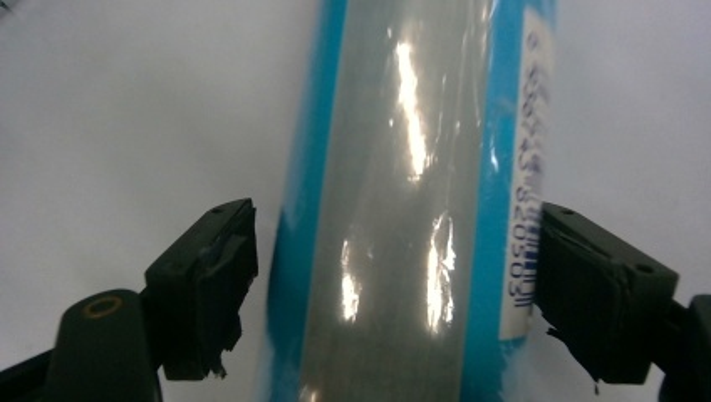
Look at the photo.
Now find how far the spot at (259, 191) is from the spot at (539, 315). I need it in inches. Around 3.6 in
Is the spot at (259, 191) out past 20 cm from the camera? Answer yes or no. No
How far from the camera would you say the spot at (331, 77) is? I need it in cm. Around 7.4 cm
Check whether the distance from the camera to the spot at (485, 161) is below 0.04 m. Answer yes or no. No
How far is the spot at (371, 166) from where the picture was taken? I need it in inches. Around 2.8 in
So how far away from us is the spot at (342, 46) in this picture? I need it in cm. Around 7.4 cm
